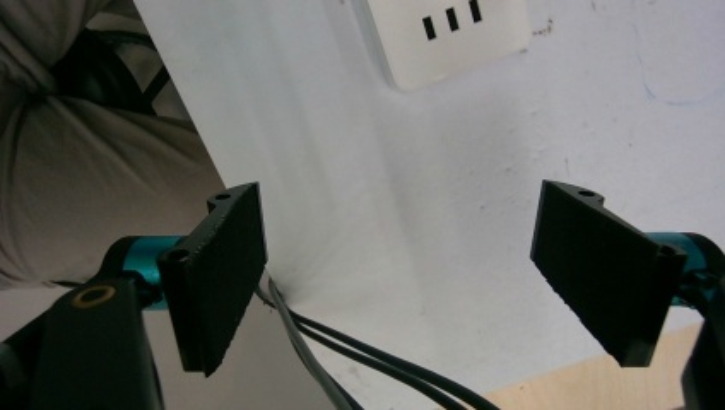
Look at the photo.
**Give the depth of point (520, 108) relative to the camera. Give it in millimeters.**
about 258 mm

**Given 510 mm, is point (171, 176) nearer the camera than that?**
yes

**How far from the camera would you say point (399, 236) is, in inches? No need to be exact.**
about 11 in

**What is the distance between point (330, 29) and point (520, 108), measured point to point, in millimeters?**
about 139 mm

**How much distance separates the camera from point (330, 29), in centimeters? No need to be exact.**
about 24 cm

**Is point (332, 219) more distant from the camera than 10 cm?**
yes

